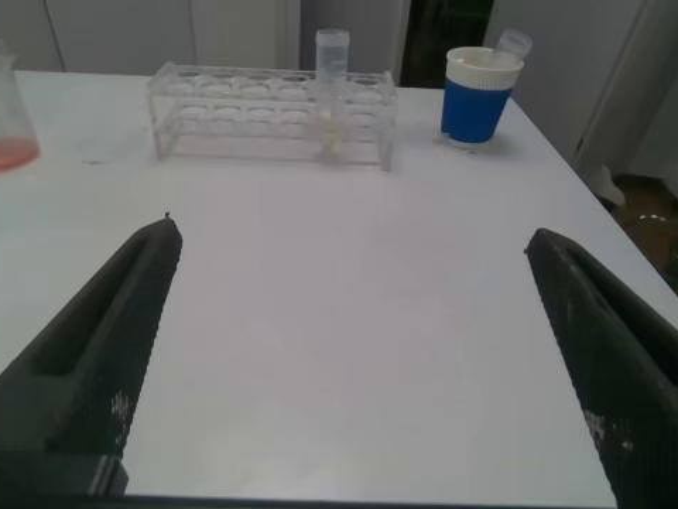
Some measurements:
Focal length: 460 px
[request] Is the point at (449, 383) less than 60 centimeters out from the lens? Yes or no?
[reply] yes
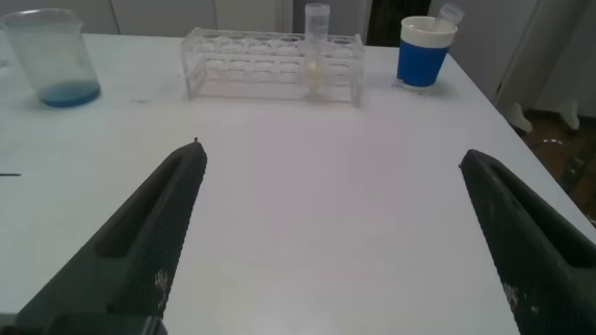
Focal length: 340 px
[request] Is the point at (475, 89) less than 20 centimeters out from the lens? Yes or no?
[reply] no
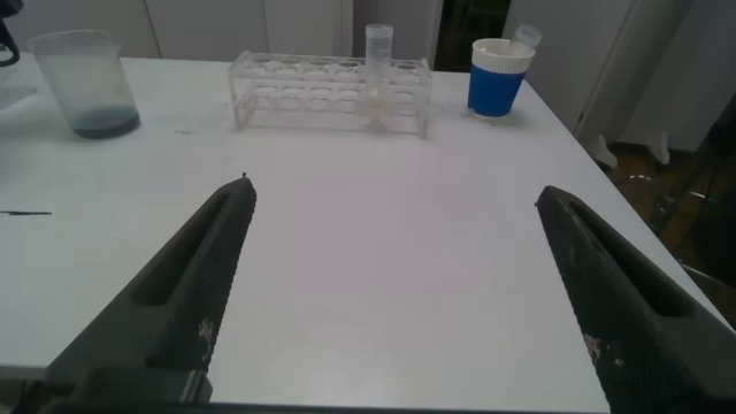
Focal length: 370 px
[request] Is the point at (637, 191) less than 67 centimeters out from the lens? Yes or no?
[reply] no
